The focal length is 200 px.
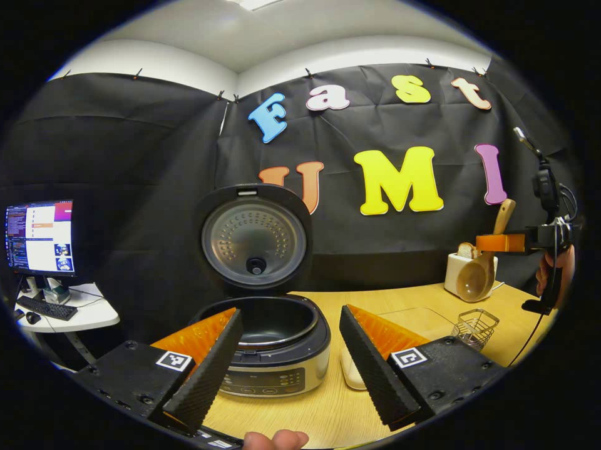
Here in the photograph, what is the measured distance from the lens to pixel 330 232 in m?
0.798

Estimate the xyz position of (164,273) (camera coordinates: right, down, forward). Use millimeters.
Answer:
(-632, 258, 746)

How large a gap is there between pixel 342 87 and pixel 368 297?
1.090 metres

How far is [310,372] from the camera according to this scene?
0.603ft

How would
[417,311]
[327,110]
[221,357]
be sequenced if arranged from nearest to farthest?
1. [221,357]
2. [417,311]
3. [327,110]

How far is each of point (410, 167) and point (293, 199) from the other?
58.5 cm

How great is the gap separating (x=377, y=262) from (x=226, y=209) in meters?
0.618

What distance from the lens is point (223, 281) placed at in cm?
36.0

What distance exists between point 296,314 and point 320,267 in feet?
1.562

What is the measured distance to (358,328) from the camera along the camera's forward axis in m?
0.103

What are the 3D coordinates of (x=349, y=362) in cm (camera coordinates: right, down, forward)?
(10.0, 30.5, 29.3)

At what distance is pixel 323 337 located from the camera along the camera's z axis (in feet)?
0.718

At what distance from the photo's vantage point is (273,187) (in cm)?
30.1

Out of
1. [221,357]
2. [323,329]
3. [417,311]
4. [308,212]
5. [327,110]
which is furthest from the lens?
[327,110]

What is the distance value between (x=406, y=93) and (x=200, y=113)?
1.109 metres

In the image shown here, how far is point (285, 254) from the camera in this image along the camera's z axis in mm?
368

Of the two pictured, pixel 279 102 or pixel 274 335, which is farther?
pixel 279 102

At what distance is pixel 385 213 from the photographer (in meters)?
0.703

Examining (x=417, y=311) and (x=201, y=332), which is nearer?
(x=201, y=332)

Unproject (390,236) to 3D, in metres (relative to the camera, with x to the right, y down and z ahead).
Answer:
(0.343, 0.049, 0.697)

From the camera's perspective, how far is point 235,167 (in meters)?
0.987

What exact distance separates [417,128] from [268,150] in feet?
2.337

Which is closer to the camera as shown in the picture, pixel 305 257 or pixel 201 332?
pixel 201 332
